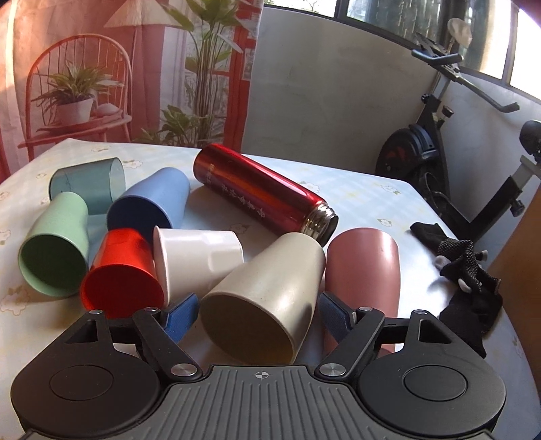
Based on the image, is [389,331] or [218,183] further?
[218,183]

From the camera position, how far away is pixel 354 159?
4.705ft

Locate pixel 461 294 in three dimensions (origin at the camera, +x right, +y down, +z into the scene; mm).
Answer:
(255, 74, 239)

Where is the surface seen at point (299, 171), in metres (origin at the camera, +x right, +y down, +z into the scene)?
(0.073, -0.122, 0.461)

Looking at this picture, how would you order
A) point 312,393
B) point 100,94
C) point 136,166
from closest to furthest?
point 312,393 → point 136,166 → point 100,94

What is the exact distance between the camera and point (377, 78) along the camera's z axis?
1101mm

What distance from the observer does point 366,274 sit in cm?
17.6

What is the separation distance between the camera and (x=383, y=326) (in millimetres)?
82

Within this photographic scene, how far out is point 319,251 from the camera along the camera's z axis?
0.196m

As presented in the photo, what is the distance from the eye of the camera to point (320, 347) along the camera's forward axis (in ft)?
0.612

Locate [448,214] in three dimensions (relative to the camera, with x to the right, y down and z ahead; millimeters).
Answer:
(703, -82, 751)

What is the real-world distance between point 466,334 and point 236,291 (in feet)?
0.865

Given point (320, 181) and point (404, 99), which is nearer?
point (320, 181)

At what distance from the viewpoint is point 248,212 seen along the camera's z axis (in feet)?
0.980

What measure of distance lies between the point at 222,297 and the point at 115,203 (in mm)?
149

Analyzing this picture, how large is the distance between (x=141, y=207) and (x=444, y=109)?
45.17 inches

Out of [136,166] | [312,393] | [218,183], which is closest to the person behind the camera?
[312,393]

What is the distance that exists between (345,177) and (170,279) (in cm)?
40.7

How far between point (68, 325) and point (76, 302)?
0.083ft

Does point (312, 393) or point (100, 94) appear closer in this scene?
point (312, 393)

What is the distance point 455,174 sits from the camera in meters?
0.961

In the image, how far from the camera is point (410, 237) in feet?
1.127

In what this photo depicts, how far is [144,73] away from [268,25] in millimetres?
732
